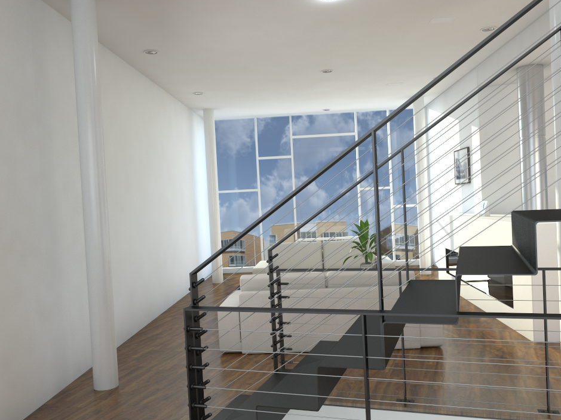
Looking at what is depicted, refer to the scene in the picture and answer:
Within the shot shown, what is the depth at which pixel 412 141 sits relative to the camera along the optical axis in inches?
103

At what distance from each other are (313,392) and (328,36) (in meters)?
3.05

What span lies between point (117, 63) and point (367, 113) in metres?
4.56

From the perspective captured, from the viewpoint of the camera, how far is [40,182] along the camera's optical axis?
3.14 meters

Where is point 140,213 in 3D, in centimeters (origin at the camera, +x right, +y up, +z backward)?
(-130, -3, -494)

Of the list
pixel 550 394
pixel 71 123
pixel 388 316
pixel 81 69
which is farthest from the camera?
pixel 71 123

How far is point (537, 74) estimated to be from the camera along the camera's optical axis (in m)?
4.71

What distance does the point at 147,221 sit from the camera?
5.14m

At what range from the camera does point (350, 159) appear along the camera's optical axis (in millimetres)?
8211

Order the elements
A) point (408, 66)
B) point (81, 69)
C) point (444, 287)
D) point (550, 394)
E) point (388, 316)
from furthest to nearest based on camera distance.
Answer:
point (408, 66) → point (81, 69) → point (550, 394) → point (444, 287) → point (388, 316)

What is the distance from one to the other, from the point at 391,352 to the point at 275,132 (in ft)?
21.5

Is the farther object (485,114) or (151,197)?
(485,114)

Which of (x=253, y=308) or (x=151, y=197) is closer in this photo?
(x=253, y=308)

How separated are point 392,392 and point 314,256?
140 inches

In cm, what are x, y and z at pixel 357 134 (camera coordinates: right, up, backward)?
(119, 117, -820)

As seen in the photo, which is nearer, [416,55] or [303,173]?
[416,55]

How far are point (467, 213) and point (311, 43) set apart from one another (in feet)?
9.15

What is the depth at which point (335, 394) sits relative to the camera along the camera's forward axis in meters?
2.95

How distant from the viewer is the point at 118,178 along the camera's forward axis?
441 cm

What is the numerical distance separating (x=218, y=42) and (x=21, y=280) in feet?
7.95

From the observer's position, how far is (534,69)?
471cm

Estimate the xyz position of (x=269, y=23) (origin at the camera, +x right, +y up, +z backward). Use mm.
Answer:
(-83, 1370, -3903)

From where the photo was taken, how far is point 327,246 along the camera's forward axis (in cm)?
651
